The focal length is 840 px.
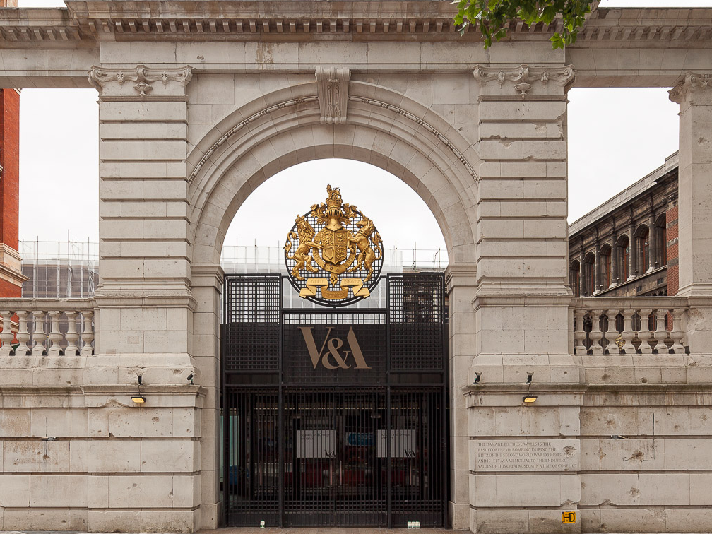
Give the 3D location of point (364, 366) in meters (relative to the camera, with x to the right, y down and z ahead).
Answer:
(0.18, 2.03, 17.14)

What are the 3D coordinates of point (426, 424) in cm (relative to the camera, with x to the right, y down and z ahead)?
(143, 321, 1719)

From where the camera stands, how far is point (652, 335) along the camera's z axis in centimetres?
1633

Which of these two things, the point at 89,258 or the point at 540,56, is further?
the point at 89,258

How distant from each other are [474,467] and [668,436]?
3.67 meters

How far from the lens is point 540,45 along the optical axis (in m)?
16.6

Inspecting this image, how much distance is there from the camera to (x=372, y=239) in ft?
58.8

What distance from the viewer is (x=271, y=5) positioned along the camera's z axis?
53.0ft

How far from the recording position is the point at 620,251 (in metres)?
48.3

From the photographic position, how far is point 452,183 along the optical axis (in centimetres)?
1692

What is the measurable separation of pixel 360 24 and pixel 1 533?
460 inches

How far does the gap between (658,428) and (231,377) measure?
834cm

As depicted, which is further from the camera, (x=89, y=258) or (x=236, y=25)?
(x=89, y=258)

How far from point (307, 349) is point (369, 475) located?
287 centimetres

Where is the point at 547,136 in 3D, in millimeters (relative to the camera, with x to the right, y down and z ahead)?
(3714, -2535, 16479)

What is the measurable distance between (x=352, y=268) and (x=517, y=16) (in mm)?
5982

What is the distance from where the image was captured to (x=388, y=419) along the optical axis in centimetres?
1669

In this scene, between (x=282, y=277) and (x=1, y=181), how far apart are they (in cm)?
1798

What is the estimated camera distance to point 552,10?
487 inches

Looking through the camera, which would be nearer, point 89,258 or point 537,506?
point 537,506

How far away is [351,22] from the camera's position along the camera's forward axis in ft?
53.8
